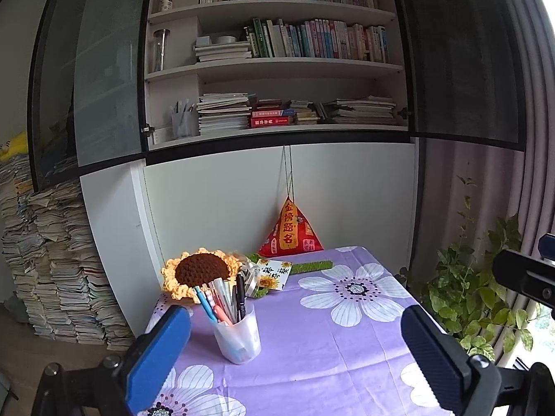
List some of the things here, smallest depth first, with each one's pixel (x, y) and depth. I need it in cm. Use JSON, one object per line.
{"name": "white plastic pen cup", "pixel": [239, 342], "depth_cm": 36.1}
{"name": "pen", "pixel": [240, 288], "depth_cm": 39.0}
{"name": "crocheted sunflower", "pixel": [181, 274], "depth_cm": 53.5}
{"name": "green potted plant", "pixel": [464, 296], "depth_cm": 64.4}
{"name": "paper stack", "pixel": [237, 50], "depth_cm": 69.4}
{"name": "paper stack", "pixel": [219, 112], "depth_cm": 77.7}
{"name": "white bookshelf", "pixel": [232, 69], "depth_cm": 78.1}
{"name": "red triangular hanging pouch", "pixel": [292, 233], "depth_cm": 78.8}
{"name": "book", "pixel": [278, 121], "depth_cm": 80.1}
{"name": "book", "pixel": [278, 49], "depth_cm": 81.1}
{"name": "paper stack", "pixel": [370, 109], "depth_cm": 94.8}

